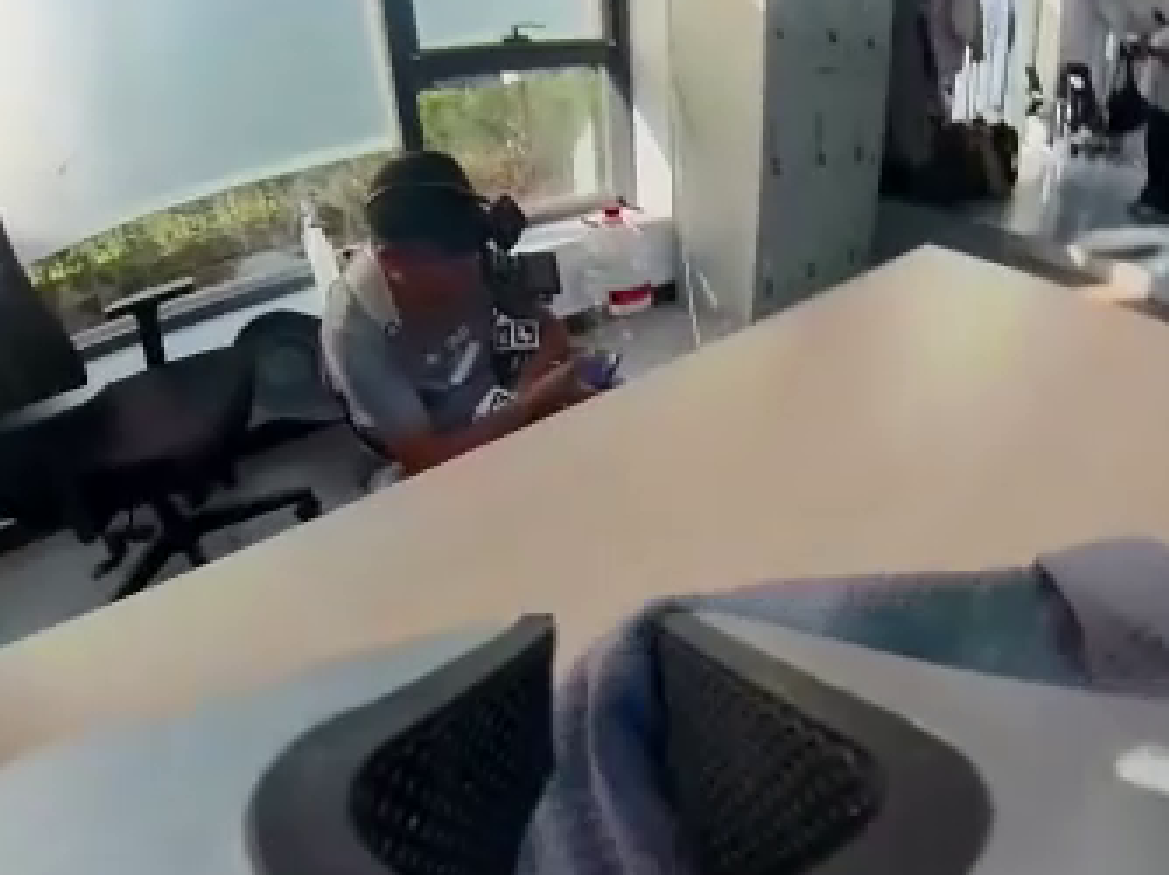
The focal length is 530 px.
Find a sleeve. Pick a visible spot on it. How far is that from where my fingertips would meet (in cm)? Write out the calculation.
Where the fingertips would meet: at (631, 607), depth ≈ 11.0 cm
Sleeve: at (365, 372), depth ≈ 91.4 cm
Forward = object depth − fingertip depth = 91.4 − 11.0 = 80.4 cm
Right of the fingertips ≈ -42.5 cm
Down from the fingertips ≈ -3.8 cm
Total distance = √(forward² + right² + down²) = √(80.4² + (-42.5)² + (-3.8)²) = 91.0 cm
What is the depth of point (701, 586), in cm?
20.6
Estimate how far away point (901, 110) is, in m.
2.248
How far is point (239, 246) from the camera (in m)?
1.565
